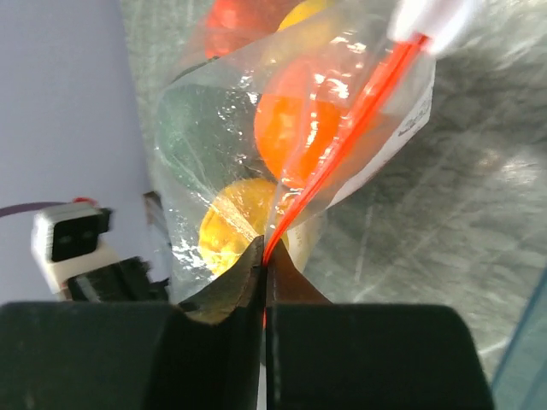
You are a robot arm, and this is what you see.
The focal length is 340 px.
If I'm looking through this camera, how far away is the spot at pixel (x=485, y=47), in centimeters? 17.5
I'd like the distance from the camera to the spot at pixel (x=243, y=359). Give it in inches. 2.5
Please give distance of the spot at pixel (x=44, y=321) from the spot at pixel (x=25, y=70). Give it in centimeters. 63.3
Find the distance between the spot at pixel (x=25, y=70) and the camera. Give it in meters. 0.504
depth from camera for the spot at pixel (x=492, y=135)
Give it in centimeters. 18.5
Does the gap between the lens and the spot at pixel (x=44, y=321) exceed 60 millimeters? No
